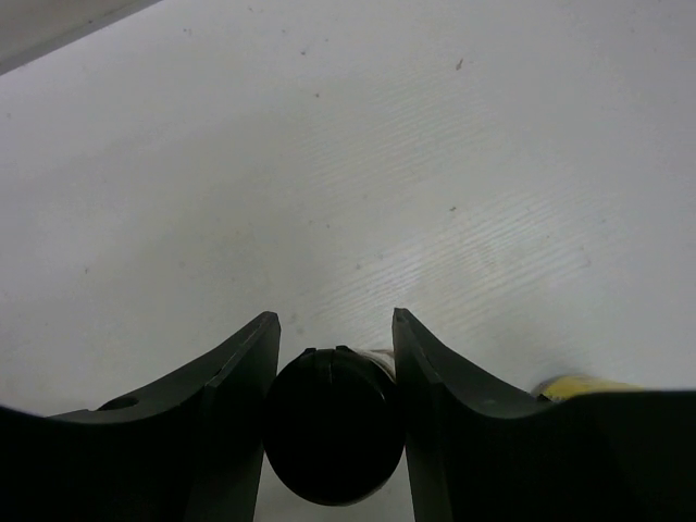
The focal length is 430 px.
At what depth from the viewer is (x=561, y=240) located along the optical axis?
0.735 ft

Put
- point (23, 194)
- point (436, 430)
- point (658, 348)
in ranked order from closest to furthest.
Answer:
1. point (436, 430)
2. point (658, 348)
3. point (23, 194)

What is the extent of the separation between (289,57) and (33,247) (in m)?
0.199

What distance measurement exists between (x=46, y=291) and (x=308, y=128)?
0.185 m

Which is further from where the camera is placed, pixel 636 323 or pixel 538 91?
pixel 538 91

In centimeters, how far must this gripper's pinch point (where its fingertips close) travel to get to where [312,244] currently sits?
9.7

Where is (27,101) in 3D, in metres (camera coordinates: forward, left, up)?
(0.287, 0.219, 0.111)

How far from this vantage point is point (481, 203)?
0.765ft

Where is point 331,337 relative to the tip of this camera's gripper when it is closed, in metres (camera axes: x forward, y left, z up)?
(0.078, 0.005, -0.019)

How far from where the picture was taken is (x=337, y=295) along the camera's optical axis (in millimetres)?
232

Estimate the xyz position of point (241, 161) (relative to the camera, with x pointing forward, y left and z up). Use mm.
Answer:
(256, 65, 62)

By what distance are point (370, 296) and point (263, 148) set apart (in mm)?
110

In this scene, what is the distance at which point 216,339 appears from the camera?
23.5 centimetres

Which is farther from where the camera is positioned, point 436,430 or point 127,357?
point 127,357

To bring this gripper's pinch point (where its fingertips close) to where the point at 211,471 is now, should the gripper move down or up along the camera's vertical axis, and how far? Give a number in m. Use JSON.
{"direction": "down", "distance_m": 0.019}

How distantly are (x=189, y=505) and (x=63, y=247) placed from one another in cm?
24.6

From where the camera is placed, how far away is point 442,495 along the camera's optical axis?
73mm

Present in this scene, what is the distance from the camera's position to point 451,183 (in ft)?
0.780

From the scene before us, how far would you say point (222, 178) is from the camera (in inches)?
10.06

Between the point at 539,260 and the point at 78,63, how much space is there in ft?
1.057

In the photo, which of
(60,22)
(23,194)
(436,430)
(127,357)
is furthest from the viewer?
(60,22)

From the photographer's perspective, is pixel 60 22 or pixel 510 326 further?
pixel 60 22

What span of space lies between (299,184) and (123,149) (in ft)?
0.391

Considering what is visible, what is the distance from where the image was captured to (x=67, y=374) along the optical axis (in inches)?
9.50

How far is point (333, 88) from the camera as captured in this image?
0.852 ft

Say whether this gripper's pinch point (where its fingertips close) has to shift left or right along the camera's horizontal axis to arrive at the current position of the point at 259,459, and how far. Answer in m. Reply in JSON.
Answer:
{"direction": "left", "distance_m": 0.020}

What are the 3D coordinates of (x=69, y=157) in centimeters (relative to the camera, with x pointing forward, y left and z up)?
(27.3, 18.1, 6.9)
